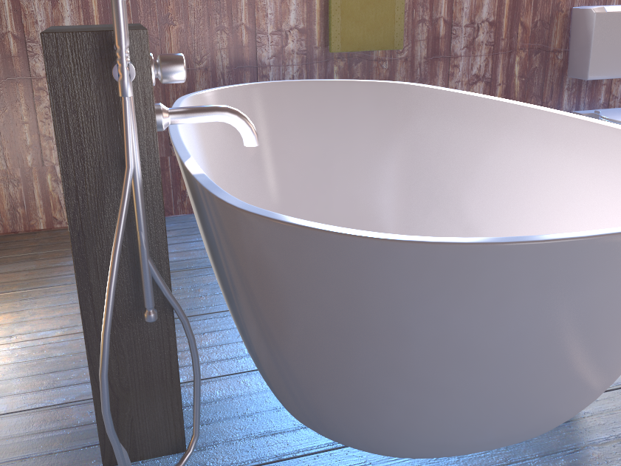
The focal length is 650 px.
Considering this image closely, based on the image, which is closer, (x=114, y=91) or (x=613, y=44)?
(x=114, y=91)

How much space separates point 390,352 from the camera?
116cm

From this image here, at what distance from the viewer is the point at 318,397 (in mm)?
1358

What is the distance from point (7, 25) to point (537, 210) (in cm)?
223

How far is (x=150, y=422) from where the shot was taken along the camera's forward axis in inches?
58.4

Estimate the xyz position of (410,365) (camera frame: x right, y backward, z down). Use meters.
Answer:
(0.18, -1.17, 0.24)

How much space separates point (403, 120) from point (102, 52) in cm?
165

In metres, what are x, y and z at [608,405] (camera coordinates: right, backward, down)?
(0.76, -1.70, 0.44)

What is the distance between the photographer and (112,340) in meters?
1.39

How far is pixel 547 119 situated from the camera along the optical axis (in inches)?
79.6

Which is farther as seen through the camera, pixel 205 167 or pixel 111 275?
pixel 205 167

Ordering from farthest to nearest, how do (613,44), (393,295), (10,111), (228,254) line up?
(613,44) → (10,111) → (228,254) → (393,295)

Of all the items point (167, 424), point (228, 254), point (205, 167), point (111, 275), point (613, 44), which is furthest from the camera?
point (613, 44)

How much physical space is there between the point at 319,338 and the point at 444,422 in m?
0.31

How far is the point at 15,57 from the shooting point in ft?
9.02

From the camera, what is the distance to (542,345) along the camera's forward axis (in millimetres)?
1162

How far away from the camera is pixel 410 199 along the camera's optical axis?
261cm

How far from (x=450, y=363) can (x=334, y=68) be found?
2.26m

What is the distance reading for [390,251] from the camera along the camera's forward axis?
1015 mm

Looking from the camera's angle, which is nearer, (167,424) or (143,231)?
(143,231)

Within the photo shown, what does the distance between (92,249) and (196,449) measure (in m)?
0.56

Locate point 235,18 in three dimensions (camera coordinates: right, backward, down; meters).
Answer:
(-0.34, -2.96, -0.97)

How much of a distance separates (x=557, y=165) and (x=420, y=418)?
1.02 metres
